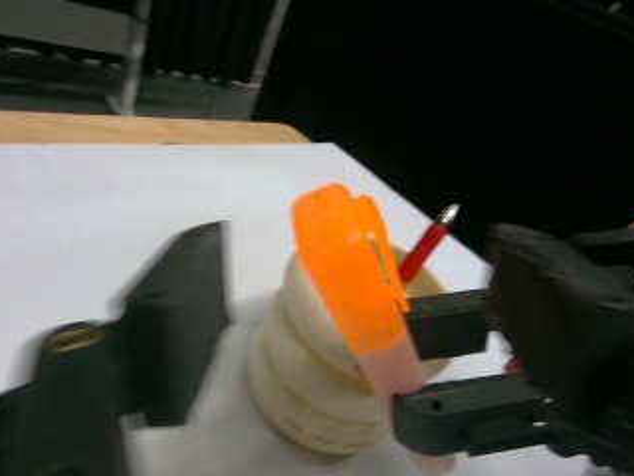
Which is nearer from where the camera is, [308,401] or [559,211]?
[308,401]

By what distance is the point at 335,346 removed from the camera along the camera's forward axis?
204mm

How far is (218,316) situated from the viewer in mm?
98

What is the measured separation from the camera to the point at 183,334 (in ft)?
0.253

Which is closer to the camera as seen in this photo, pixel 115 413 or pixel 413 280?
pixel 115 413

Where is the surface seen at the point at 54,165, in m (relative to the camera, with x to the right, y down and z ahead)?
(-0.220, -0.061, 0.359)

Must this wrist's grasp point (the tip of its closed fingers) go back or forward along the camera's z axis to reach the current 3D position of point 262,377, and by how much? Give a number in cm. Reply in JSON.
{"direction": "forward", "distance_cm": 13.2}

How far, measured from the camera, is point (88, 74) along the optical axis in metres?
1.940

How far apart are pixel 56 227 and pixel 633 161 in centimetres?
108.8

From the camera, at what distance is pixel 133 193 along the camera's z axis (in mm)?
373

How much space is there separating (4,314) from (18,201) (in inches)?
4.26

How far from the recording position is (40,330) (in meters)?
0.240

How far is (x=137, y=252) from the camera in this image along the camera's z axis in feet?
1.044

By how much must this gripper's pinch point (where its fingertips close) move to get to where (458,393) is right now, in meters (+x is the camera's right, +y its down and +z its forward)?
(0.029, 0.035, 0.003)

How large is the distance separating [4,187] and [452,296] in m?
0.330

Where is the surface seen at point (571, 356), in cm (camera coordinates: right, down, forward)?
(4.0, 1.8, 6.7)

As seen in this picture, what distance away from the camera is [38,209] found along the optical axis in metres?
0.313

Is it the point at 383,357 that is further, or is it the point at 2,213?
the point at 2,213

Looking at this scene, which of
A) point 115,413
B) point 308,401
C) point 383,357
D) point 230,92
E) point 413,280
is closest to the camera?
point 115,413

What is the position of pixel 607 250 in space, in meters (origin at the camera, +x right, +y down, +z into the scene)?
(0.107, 0.005, 0.157)

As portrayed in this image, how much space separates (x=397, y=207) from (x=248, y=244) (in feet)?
0.852

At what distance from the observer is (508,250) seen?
87 mm

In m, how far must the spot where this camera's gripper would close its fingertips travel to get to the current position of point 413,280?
0.161

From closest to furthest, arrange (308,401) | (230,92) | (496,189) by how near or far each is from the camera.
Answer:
1. (308,401)
2. (496,189)
3. (230,92)

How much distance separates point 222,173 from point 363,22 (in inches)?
40.94

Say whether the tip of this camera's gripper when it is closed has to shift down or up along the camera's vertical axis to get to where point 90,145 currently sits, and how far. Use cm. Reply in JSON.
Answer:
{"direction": "up", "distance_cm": 9.4}

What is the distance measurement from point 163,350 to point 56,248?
263mm
